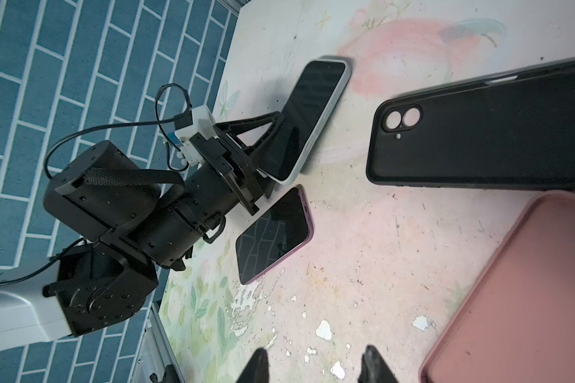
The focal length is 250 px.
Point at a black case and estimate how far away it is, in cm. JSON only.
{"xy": [504, 131], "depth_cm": 17.7}
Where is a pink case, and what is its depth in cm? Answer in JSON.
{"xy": [542, 355], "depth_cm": 14.7}
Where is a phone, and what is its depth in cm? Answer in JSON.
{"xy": [280, 231], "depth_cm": 32.6}
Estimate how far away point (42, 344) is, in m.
0.535
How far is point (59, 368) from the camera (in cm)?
56.2
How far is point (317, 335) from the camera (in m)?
0.264
